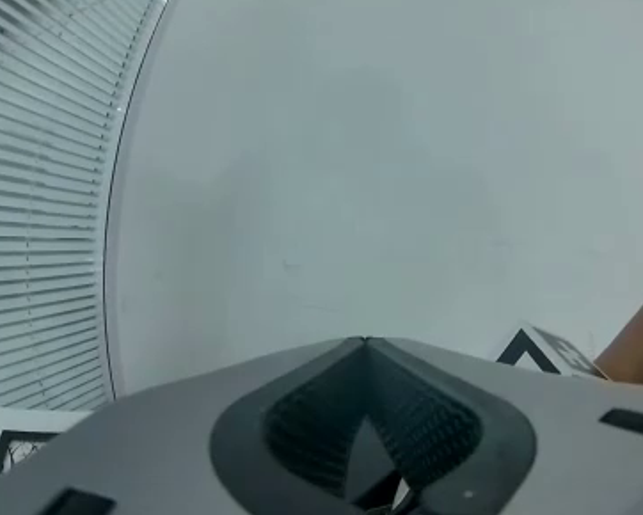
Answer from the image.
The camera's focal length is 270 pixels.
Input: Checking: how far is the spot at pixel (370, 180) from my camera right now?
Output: 65.8 centimeters
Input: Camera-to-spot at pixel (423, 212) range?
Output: 64.0 centimeters
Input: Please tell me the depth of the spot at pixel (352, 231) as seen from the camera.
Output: 68.4 centimeters
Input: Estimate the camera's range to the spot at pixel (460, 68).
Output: 56.2 centimeters
